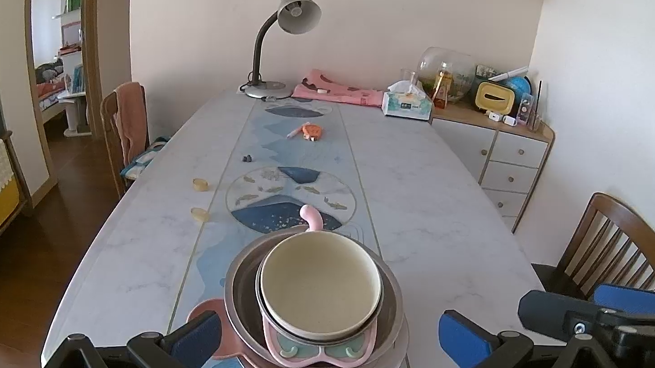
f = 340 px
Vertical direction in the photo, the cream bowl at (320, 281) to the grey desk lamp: up.
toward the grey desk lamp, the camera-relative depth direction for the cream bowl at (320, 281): farther
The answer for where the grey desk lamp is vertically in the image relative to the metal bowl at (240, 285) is up.
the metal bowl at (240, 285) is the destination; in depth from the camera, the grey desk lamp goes closer
